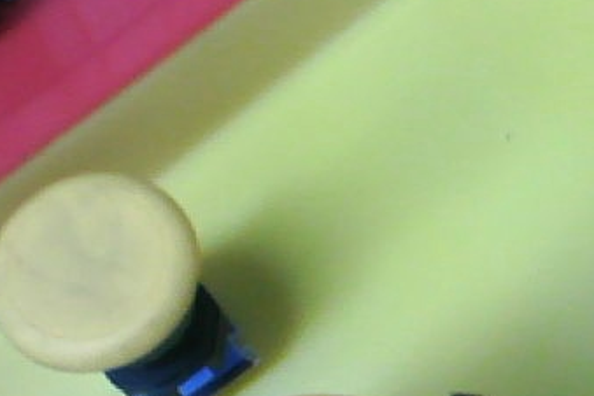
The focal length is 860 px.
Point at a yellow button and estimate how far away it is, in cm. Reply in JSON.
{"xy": [95, 261], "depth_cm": 15.4}
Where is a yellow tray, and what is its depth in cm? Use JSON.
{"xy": [531, 149], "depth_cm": 23.7}
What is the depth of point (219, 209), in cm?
23.8
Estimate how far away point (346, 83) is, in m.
0.25
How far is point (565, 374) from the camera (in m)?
0.21
